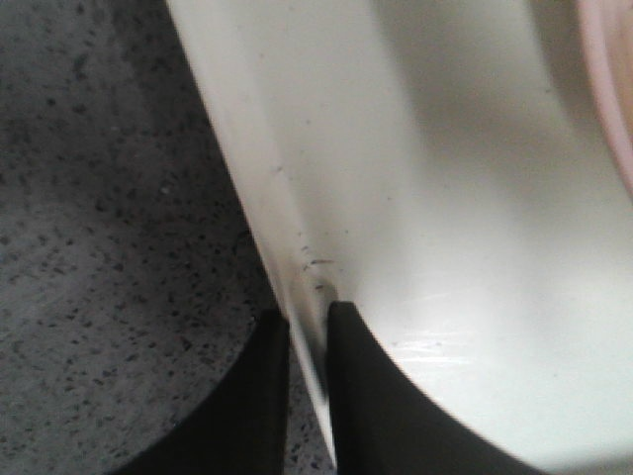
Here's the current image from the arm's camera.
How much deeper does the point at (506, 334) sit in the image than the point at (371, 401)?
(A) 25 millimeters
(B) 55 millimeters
(B)
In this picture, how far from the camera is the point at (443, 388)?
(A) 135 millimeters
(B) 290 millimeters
(A)
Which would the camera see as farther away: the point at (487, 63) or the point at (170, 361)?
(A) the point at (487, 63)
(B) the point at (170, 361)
(B)
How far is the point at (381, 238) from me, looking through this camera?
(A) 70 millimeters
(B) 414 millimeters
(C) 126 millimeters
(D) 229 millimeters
(C)
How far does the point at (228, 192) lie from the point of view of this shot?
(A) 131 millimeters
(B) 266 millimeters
(A)
